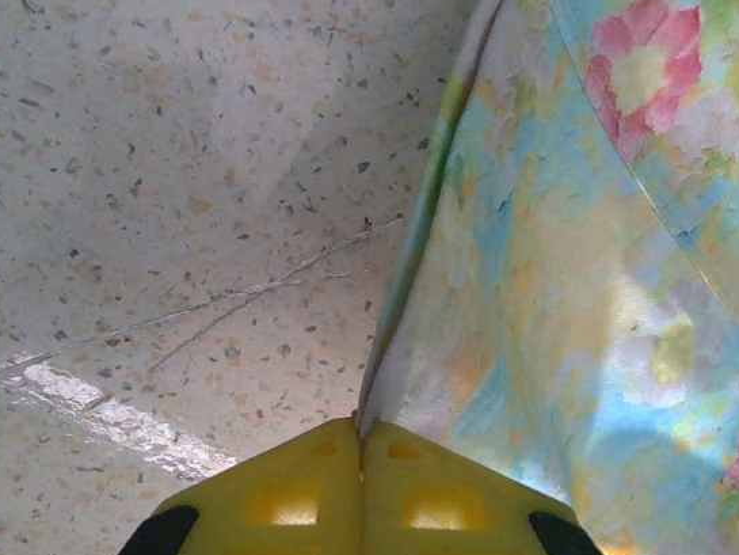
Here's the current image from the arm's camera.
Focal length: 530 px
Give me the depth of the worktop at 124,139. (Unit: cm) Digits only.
11.4

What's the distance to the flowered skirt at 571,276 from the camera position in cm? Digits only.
16.7

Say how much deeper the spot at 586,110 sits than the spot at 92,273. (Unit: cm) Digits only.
3.4

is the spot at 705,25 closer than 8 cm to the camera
No.

